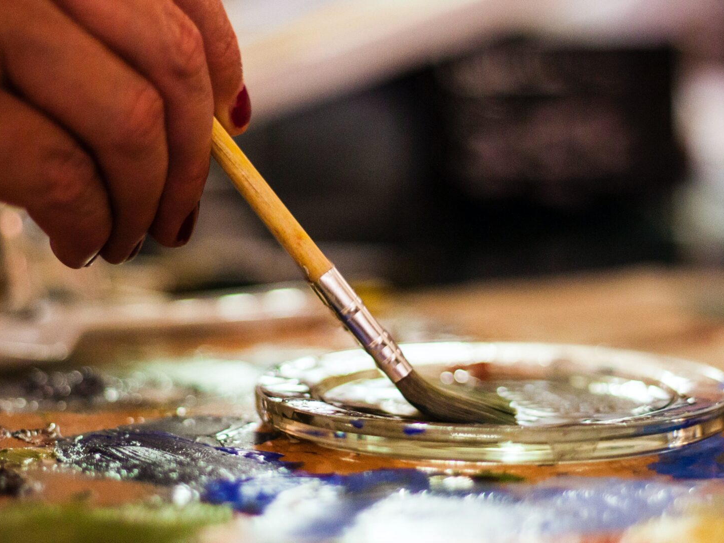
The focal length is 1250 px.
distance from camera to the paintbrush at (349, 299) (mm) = 262
